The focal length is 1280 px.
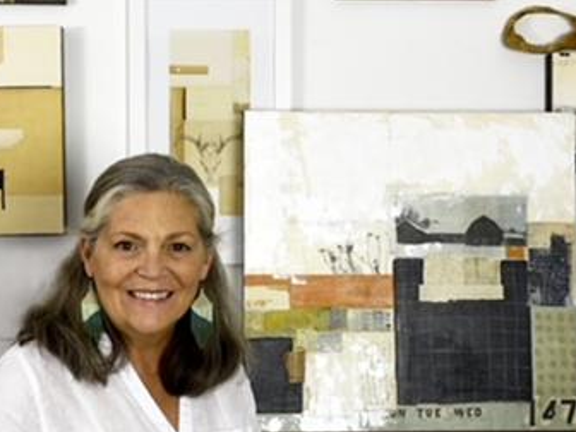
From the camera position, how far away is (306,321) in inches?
105

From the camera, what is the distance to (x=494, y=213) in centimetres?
267

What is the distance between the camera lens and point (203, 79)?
2713 mm

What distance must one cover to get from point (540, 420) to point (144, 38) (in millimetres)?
1152

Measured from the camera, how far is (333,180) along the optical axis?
2657mm

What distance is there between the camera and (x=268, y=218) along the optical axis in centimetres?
265

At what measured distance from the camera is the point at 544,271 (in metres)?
2.67

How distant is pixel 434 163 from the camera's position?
8.75ft

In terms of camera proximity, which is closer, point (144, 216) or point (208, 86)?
point (144, 216)

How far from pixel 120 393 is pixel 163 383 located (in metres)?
0.11

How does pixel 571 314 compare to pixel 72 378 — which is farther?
pixel 571 314

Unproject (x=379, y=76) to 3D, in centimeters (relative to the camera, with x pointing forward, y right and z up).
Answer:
(274, 20, 30)

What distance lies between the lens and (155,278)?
2.01 m

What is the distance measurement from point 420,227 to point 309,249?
0.24 meters

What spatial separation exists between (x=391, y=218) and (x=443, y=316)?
9.0 inches

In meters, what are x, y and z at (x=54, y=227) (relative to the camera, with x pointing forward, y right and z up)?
(2.72, -0.50, -0.02)

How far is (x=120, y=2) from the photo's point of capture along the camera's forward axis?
2.73 metres

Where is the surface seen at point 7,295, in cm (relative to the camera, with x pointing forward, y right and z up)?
(275, -60, -17)

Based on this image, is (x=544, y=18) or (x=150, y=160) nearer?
(x=150, y=160)

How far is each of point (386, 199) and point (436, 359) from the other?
347mm

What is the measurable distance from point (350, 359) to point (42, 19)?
970 millimetres
